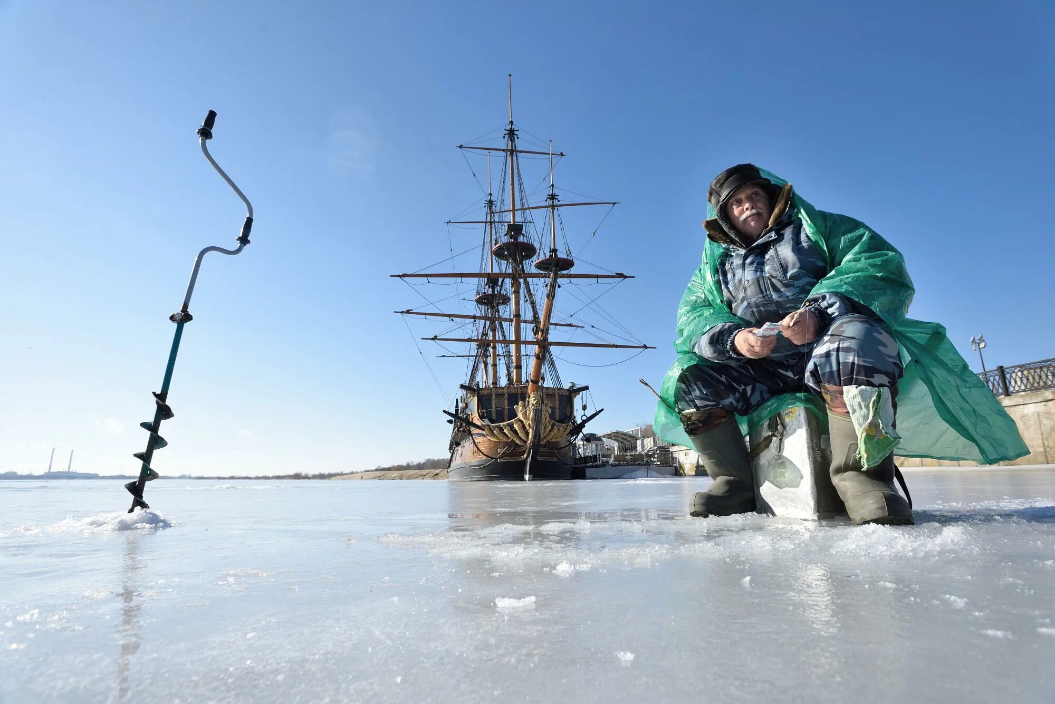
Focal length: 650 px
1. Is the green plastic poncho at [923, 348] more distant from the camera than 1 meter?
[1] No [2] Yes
2
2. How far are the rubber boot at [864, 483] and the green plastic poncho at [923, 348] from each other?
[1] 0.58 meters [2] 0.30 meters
1
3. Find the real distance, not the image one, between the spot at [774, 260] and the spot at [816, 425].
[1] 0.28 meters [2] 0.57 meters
2
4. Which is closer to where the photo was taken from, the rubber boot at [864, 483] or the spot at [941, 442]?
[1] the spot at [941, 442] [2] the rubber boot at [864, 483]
2
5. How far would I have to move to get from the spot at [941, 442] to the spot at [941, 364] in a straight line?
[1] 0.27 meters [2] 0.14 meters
1
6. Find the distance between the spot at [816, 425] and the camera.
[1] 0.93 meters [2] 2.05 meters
2
